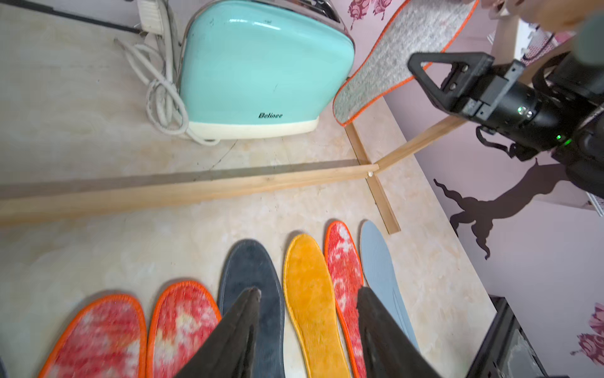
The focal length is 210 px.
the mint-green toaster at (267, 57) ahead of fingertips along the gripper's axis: 8.3 inches
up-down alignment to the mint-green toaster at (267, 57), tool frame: 3.8 inches up
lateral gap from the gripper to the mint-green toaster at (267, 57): 1.7 inches left
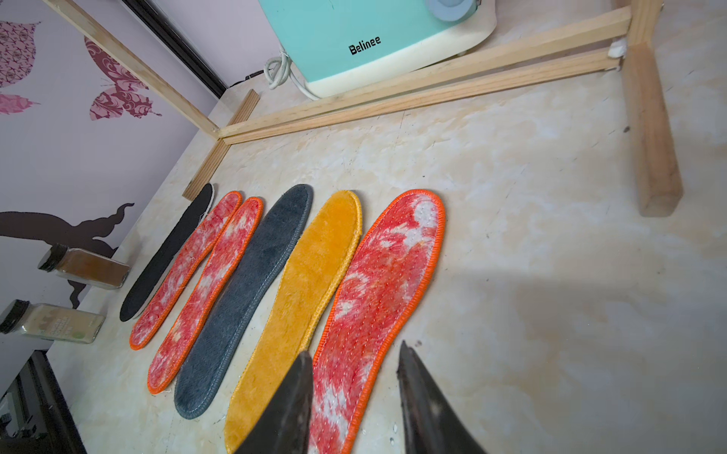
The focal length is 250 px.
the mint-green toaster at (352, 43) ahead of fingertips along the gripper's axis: 12.7 inches
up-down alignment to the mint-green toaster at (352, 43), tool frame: 5.1 inches up
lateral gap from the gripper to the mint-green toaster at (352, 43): 0.2 inches left
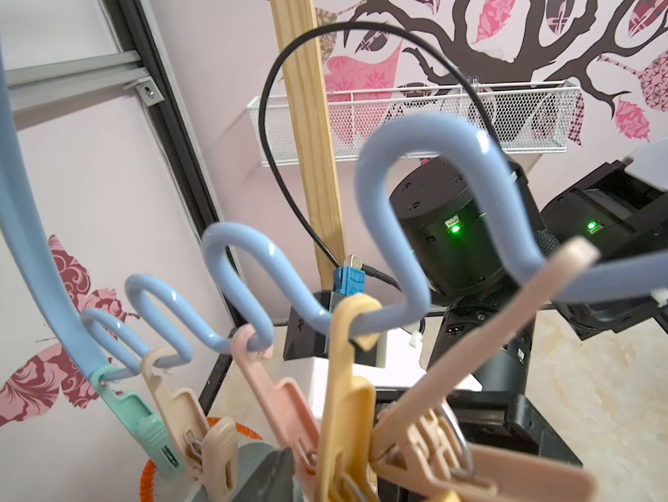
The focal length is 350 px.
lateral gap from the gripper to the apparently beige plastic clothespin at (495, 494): 0.9 inches right
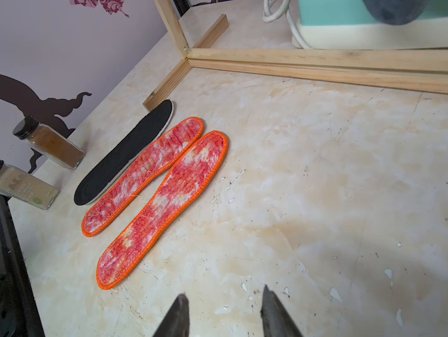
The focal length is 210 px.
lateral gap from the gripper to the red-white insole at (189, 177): 2.0 inches left
